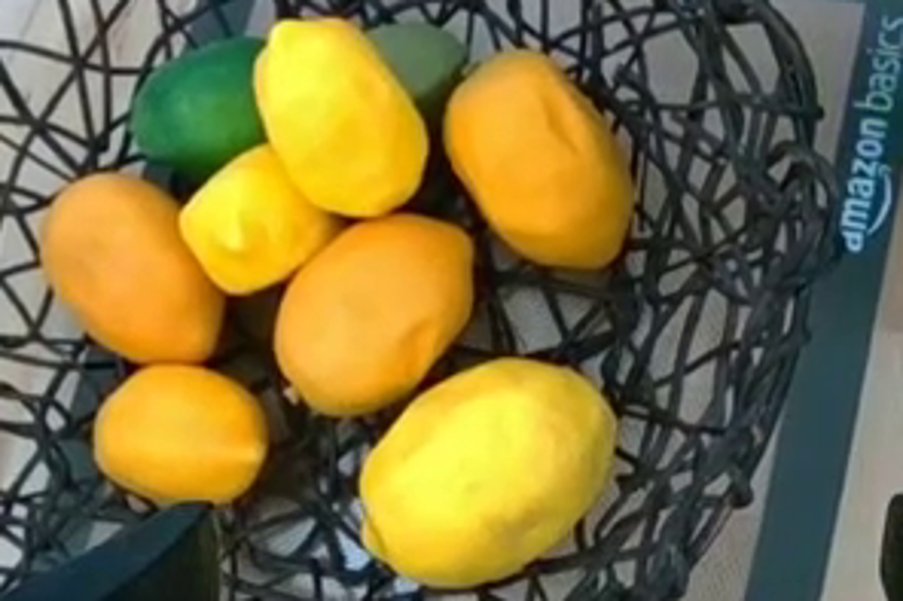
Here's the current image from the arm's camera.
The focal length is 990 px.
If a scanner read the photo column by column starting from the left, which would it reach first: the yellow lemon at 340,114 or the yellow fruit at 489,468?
the yellow lemon
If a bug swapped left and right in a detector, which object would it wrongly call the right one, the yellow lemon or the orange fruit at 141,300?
the orange fruit
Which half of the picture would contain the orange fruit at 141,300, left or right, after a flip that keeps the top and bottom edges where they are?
right
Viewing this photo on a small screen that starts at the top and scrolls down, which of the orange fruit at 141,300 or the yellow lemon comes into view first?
the yellow lemon
